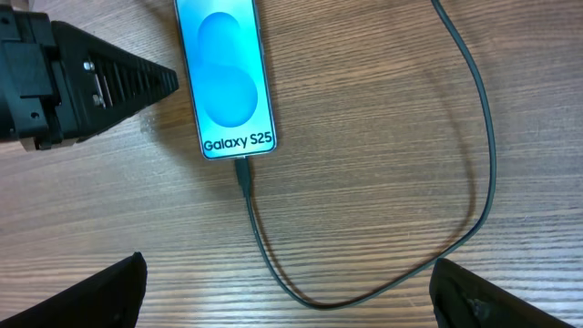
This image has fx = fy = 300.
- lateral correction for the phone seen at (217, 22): left
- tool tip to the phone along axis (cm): 19.9
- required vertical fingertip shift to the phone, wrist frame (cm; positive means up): 7.6
